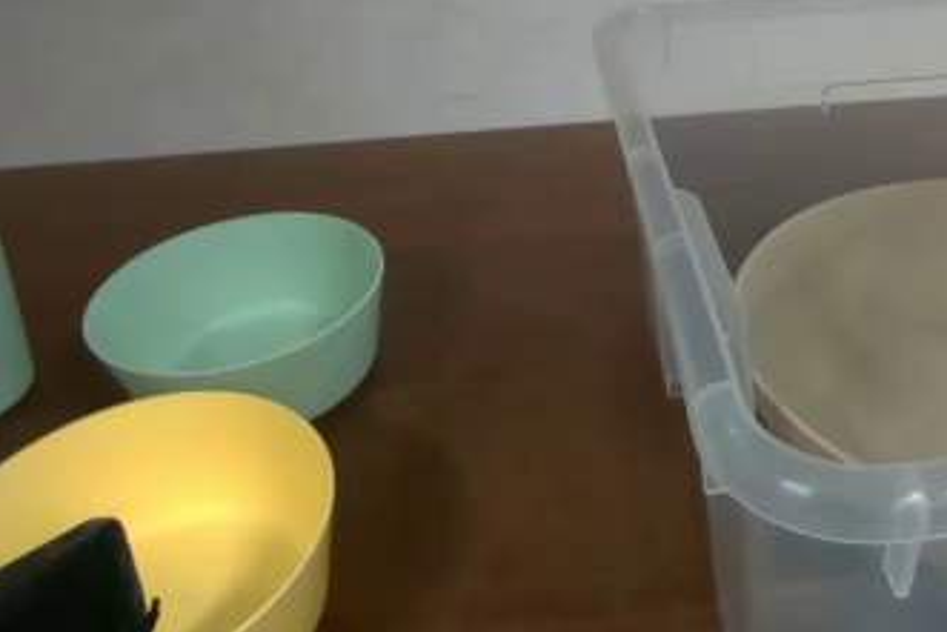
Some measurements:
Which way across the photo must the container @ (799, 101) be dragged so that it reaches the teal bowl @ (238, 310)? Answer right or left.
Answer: Left
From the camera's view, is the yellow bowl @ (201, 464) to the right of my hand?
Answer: No
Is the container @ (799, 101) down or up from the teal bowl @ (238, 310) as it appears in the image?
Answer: Up
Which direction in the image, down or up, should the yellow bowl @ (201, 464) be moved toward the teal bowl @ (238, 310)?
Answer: Up
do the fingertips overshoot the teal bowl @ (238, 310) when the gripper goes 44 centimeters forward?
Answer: Yes
